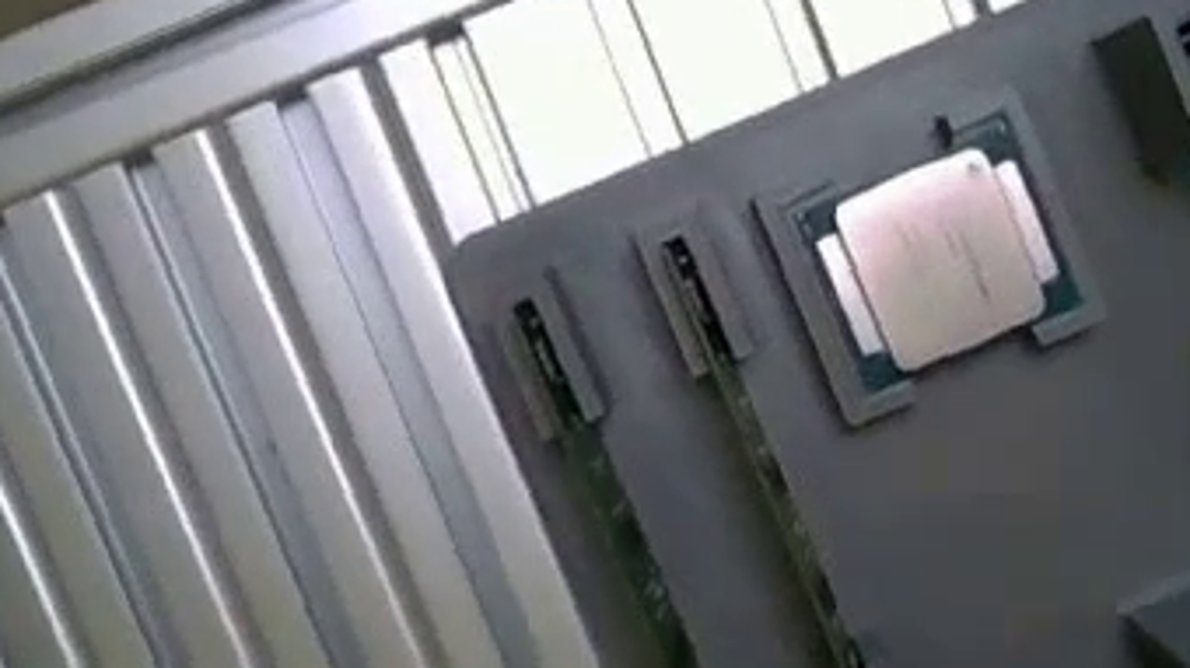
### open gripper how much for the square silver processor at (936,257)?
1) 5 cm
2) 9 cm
1) 5 cm

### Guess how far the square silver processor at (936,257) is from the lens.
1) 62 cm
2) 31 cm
2) 31 cm

